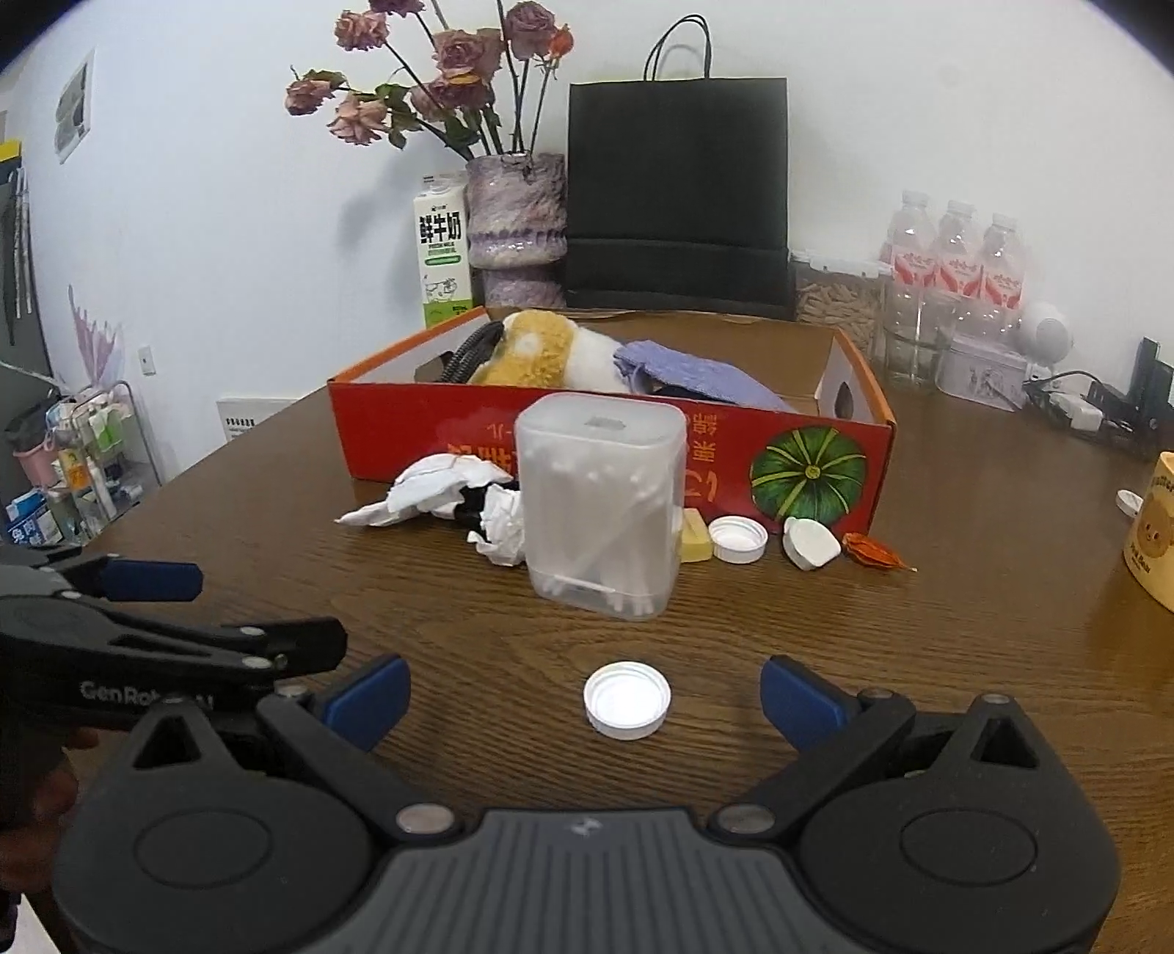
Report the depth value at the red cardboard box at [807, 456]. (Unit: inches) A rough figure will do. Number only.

10

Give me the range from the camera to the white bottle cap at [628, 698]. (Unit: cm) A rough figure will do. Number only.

19

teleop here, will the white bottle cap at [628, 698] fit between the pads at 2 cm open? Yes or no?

No

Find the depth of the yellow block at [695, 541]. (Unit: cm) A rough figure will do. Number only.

26

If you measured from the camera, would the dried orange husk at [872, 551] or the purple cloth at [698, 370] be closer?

dried orange husk

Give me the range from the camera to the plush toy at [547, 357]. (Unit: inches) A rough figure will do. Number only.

14

